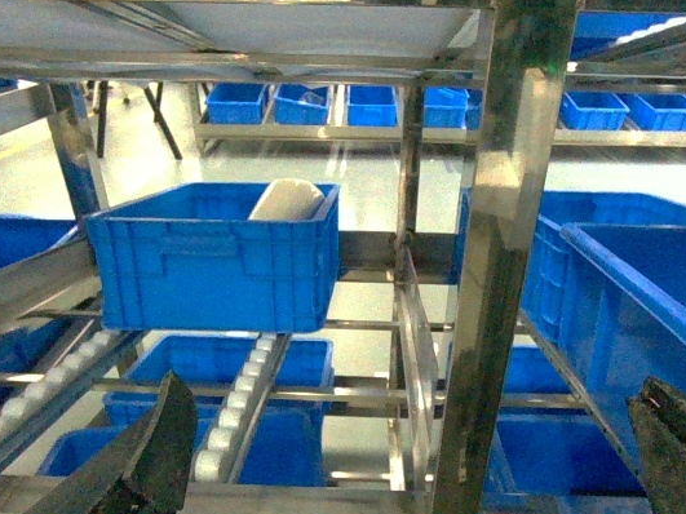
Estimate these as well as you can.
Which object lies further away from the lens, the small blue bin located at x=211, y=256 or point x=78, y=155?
Point x=78, y=155.
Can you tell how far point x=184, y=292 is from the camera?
0.722 m.
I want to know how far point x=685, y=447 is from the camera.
0.078 m.
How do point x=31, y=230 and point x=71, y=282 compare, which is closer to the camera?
Point x=71, y=282.
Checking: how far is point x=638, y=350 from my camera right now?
0.450 m.
